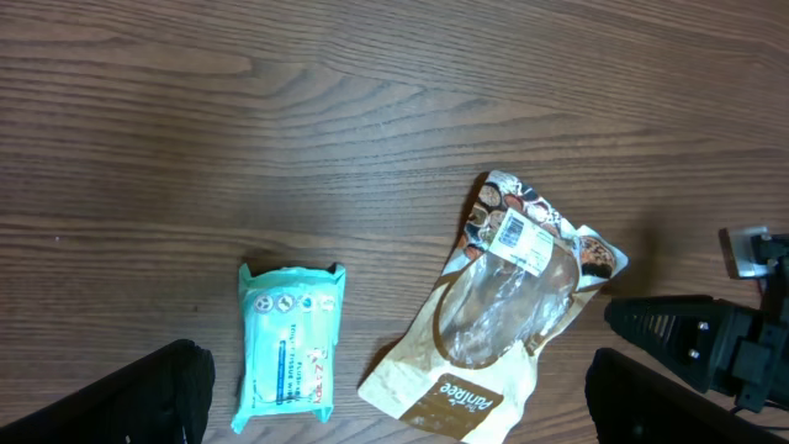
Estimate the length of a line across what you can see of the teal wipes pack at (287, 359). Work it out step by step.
Real size ≈ 10.8 cm
Edges: (285, 412), (292, 268)
Apparent size = √((292 - 285)² + (412 - 268)²) = 144 px
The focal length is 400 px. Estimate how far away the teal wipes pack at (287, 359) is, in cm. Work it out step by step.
Distance = focal length · real size / apparent size = 400 · 10.8 / 144 = 30.0 cm
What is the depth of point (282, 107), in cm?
29.3
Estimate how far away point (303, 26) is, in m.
0.29
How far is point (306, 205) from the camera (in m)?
0.31
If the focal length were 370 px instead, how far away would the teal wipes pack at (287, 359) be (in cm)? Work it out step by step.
Distance = focal length · real size / apparent size = 370 · 10.8 / 144 = 27.8 cm
